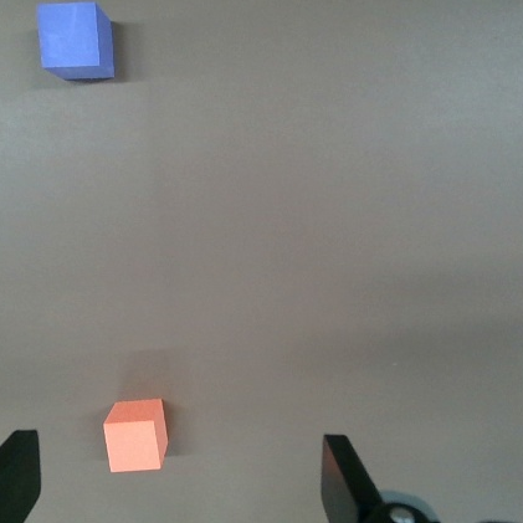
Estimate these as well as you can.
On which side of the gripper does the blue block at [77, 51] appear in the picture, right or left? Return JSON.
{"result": "left"}

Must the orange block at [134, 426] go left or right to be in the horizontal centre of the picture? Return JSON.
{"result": "right"}

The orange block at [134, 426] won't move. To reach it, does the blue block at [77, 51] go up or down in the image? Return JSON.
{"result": "down"}

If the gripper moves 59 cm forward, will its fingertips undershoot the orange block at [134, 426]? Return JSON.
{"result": false}

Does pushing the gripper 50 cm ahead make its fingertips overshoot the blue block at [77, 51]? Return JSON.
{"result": true}

